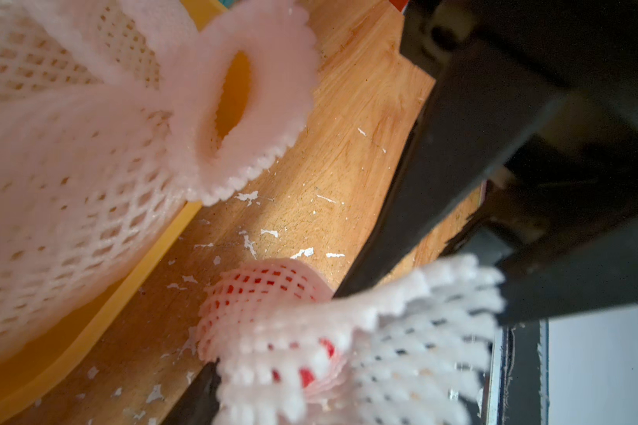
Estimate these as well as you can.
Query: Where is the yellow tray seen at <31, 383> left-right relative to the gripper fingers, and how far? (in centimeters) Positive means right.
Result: -8.5
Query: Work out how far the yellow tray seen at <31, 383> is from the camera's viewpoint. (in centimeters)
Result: 8.6
